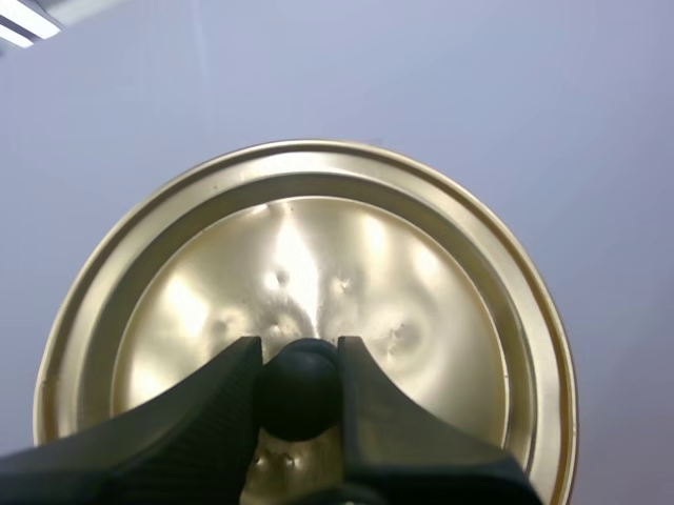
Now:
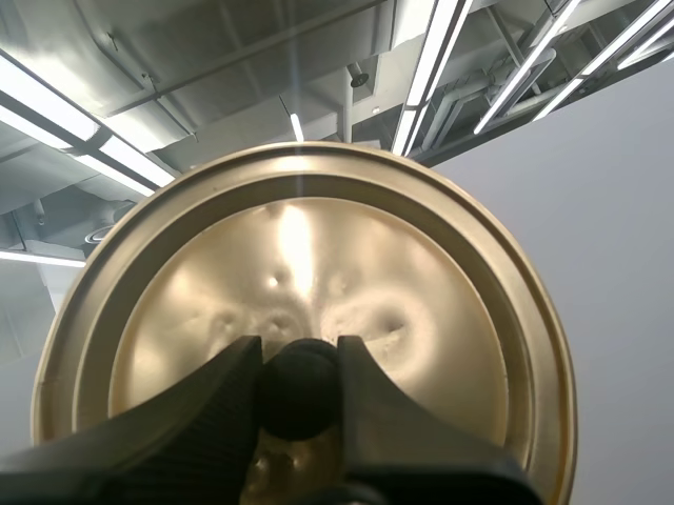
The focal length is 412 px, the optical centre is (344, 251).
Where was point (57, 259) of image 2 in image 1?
out of view
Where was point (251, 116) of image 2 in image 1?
out of view
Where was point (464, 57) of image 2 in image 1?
out of view
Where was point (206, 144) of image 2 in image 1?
out of view
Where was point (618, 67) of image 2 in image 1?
out of view
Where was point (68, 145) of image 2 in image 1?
out of view
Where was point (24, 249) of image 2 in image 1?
out of view
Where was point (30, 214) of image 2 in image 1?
out of view
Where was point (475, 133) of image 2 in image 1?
out of view
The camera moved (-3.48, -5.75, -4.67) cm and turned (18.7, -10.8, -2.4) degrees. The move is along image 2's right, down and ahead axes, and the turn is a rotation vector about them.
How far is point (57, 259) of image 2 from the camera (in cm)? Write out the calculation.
Match in image 1: out of view, so can't triangulate
Estimated depth ≈ 271.9 cm
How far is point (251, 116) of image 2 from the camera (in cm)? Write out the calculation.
Match in image 1: out of view, so can't triangulate
Estimated depth ≈ 271.4 cm
